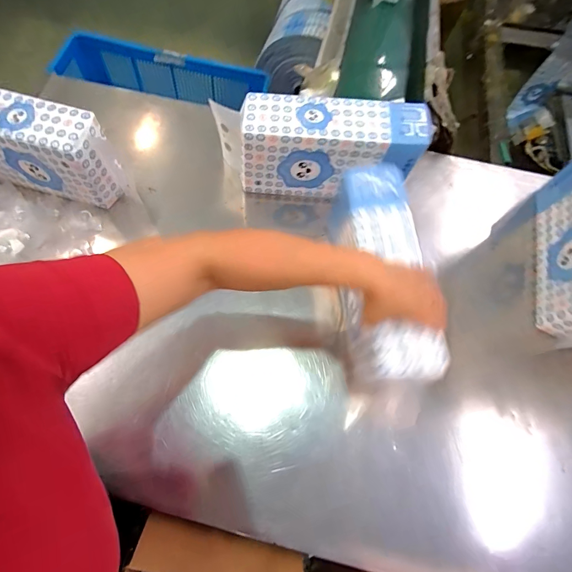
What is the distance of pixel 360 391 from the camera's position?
593 millimetres

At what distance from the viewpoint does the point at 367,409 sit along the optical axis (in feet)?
1.899

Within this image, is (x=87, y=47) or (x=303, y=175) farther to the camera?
(x=87, y=47)

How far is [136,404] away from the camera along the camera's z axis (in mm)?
531

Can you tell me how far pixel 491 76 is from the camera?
184.3 cm

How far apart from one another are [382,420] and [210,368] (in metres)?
0.302

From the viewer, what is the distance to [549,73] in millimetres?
1776

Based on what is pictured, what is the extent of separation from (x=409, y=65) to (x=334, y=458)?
1162 mm

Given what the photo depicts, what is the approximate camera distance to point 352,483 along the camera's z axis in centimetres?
53.1

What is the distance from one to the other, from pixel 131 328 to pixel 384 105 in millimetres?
565

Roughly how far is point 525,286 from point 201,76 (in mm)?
1282

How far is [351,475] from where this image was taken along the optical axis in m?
0.535

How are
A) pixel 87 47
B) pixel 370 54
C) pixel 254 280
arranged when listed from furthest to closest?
pixel 87 47, pixel 370 54, pixel 254 280

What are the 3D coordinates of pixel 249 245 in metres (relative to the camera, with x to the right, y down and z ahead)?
(-0.041, -0.043, 0.368)

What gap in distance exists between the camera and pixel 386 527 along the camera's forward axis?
0.509m

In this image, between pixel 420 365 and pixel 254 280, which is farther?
pixel 420 365

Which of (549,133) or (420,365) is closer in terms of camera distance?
(420,365)

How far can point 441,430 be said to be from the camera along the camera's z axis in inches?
22.30

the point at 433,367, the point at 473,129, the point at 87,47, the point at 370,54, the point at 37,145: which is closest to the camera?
the point at 433,367

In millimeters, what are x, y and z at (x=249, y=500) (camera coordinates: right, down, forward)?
(-58, 331, 500)

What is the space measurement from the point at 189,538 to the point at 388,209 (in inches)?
22.86

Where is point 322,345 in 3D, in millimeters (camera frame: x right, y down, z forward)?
(63, 110, 621)

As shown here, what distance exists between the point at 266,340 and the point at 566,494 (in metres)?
0.615
